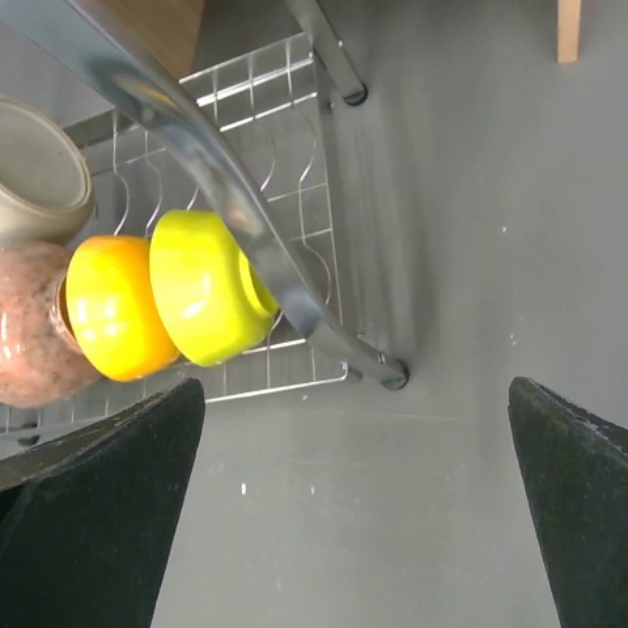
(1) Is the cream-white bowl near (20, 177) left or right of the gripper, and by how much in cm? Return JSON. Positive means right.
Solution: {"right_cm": -26.8}
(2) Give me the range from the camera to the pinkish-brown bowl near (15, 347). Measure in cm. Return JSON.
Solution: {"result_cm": 34.1}
